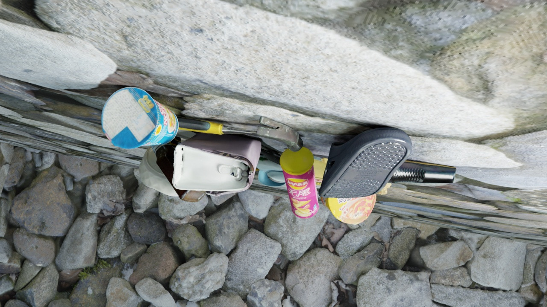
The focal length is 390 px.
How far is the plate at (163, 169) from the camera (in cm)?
94.0
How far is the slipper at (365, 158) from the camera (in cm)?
67.8
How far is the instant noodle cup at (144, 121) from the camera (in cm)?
66.5
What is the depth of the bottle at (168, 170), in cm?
83.4
